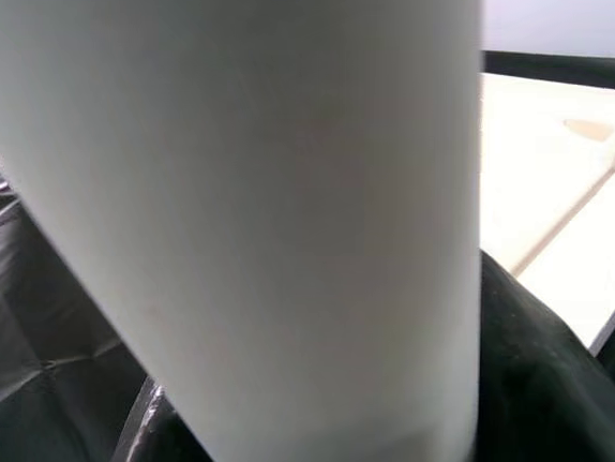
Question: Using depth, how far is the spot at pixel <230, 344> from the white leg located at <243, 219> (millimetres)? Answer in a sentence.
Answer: A string stretched from the spot at pixel <230, 344> to the white leg located at <243, 219> would measure 18 mm.

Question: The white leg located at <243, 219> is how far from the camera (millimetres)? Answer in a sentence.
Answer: Measured from the camera, the white leg located at <243, 219> is 47 mm away.

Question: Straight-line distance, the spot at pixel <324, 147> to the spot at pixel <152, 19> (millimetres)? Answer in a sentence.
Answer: Measured point to point, the spot at pixel <324, 147> and the spot at pixel <152, 19> are 20 mm apart.

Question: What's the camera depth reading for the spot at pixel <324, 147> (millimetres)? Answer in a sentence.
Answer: The spot at pixel <324, 147> sits 46 mm from the camera.

